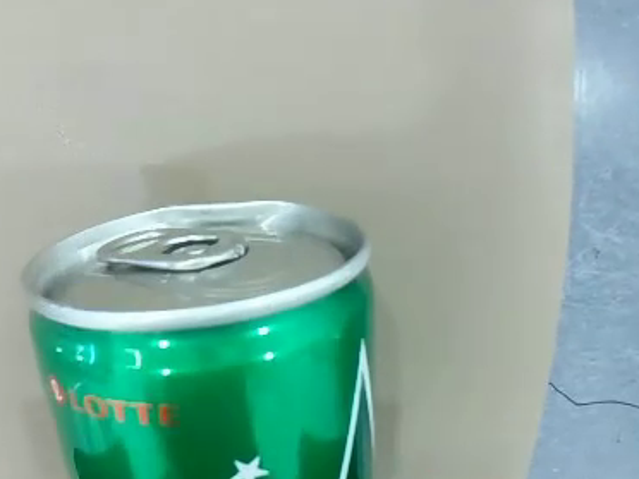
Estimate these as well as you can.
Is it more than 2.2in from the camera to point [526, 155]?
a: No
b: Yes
b
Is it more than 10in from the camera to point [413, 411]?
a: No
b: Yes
a
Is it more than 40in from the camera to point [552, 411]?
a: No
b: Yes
b
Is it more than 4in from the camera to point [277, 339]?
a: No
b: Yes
a
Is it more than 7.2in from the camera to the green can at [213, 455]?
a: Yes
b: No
b
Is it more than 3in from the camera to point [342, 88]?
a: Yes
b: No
a
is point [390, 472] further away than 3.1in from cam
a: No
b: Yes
b
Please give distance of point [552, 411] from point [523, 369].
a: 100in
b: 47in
b
